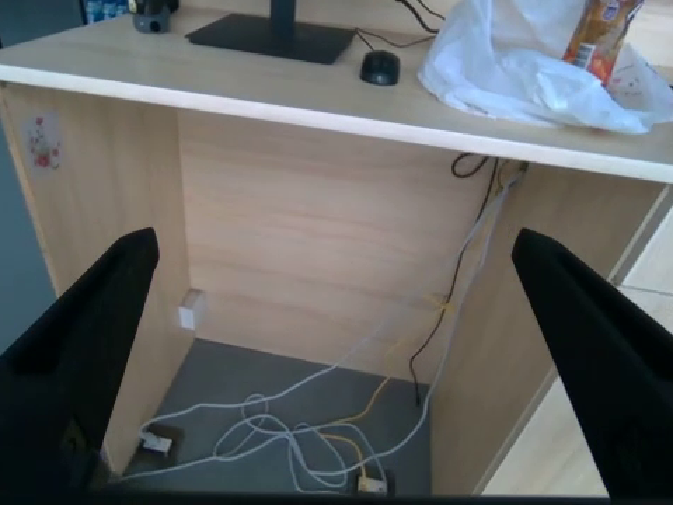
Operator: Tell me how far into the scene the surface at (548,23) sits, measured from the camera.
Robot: 678 mm
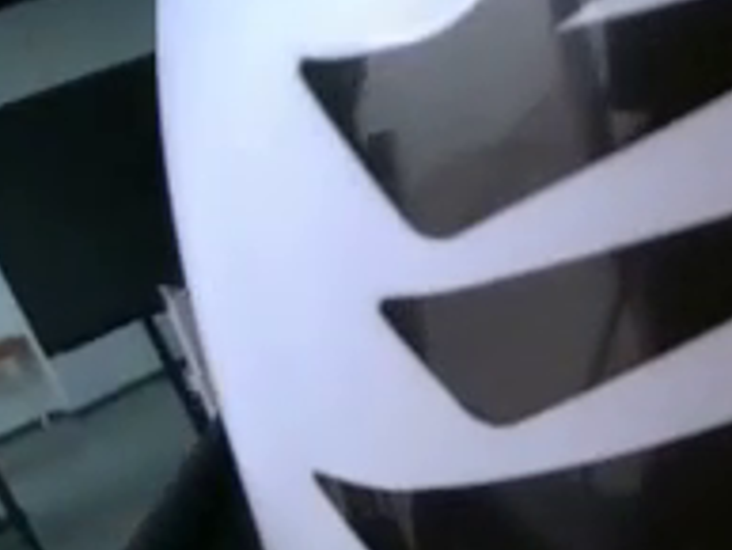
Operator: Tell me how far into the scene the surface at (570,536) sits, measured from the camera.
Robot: 62 mm
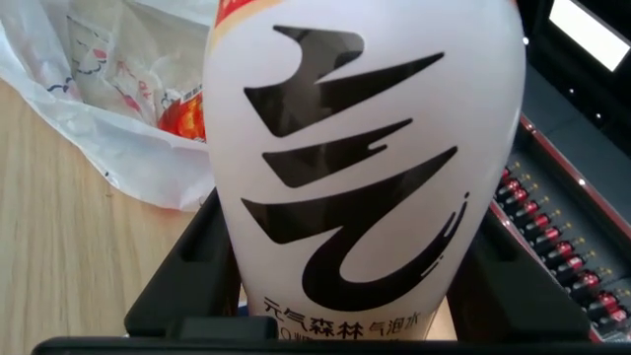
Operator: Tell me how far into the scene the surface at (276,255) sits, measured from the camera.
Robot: 72 mm
